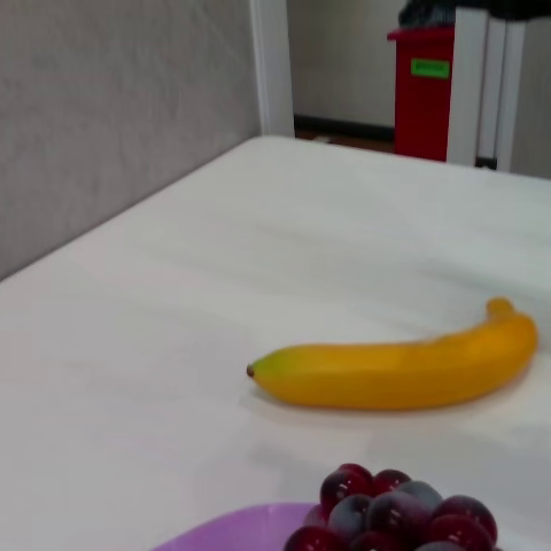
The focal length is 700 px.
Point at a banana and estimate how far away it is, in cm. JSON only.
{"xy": [396, 369], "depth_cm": 41.0}
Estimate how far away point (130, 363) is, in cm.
48.8
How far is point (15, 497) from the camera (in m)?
0.395
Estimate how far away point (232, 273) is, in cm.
57.7
